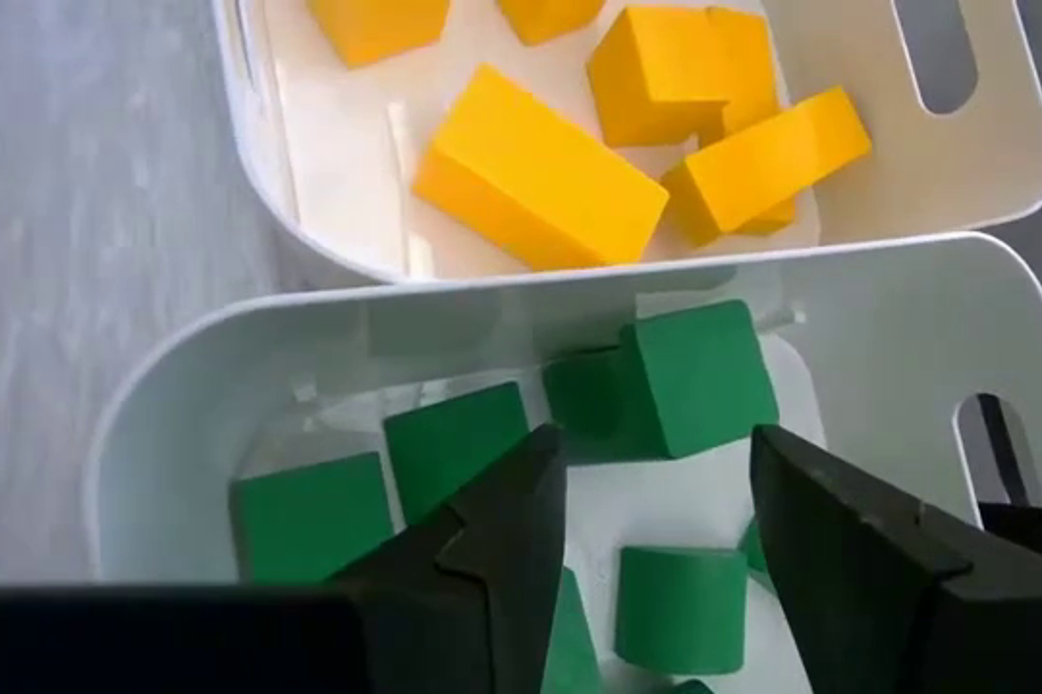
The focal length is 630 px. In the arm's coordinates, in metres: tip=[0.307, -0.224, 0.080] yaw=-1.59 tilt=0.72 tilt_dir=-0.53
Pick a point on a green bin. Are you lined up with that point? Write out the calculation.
Green bin: pixel (211, 376)
Going straight down, the gripper lands at: (529, 471)
Error right in the picture ≈ -0.071 m
Error up in the picture ≈ 0.010 m
Picture right, in the arm's axes = (cos(yaw), sin(yaw)) = (cos(-1.59), sin(-1.59)) = (-0.019, -1.000)
Picture up, in the arm's axes = (-sin(yaw), cos(yaw)) = (1.000, -0.019)
Move = error right × picture right + error up × picture up = -0.071 × (-0.019, -1.000) + 0.010 × (1.000, -0.019) = (0.011, 0.071) m
Goal = tip + move = (0.307, -0.224) + (0.011, 0.071) = (0.318, -0.153) m
Distance to move = √(0.011² + 0.071²) = 0.072 m
Lined up (within 0.02 m)? 0.072 ≥ 0.02, so no
